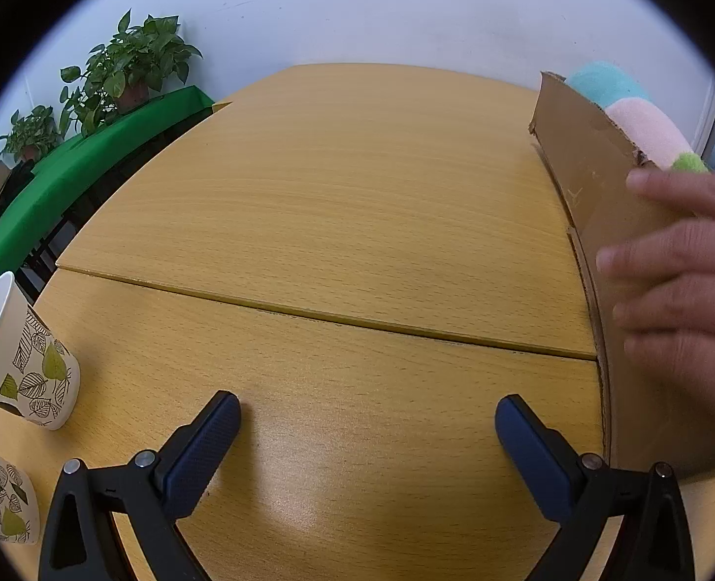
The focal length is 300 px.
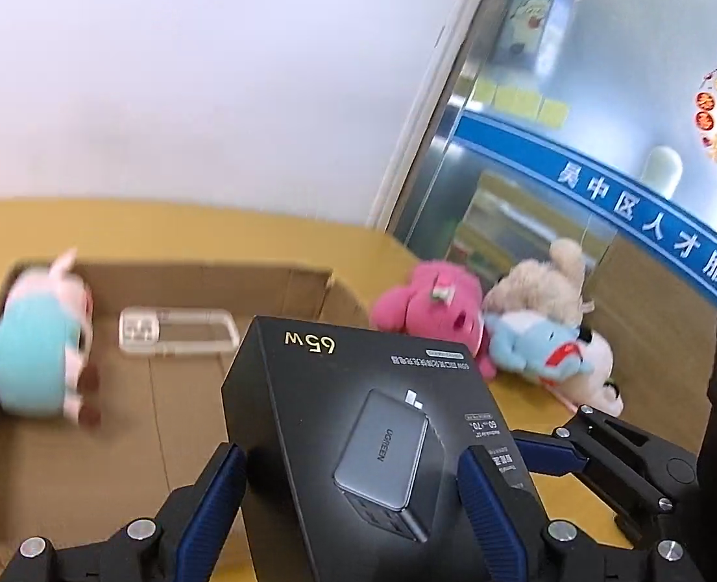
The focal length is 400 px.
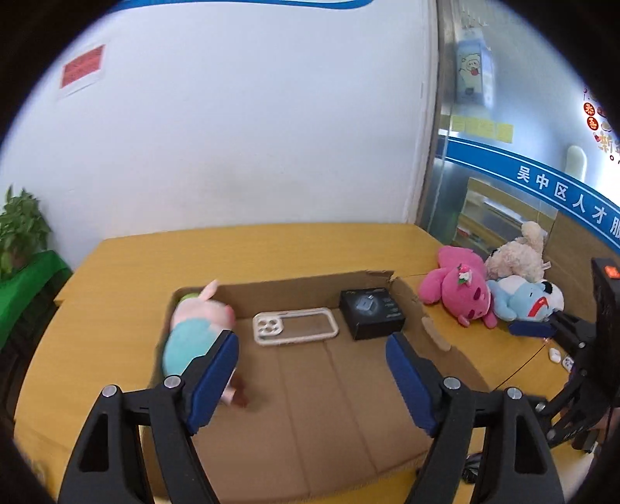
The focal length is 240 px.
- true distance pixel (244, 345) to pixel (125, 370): 9.4 inches
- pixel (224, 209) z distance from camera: 32.0 inches
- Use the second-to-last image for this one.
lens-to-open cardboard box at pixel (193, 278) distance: 19.3 inches
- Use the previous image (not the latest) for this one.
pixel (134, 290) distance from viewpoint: 17.7 inches
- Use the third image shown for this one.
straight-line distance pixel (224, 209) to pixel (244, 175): 5.8 inches
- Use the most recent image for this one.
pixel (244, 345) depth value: 15.5 inches
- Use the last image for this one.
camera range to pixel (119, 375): 11.3 inches
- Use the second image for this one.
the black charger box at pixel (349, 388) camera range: 4.8 inches
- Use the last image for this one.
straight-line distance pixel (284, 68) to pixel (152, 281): 30.7 inches
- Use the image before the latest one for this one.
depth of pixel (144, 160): 31.2 inches
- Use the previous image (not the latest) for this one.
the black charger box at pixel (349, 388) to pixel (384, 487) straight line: 1.3 inches
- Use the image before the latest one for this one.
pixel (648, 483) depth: 4.8 inches
